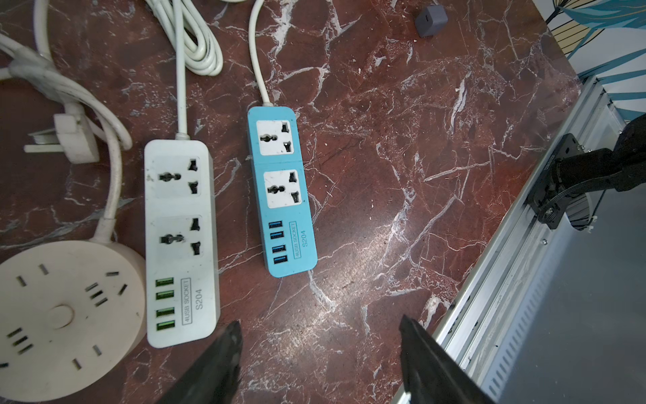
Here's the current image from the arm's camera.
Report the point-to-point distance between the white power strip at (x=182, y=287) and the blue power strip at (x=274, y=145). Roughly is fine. 14 centimeters
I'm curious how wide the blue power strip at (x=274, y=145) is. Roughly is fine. 5 centimeters
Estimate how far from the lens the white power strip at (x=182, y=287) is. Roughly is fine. 19 centimeters
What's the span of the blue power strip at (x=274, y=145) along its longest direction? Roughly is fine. 16 centimeters
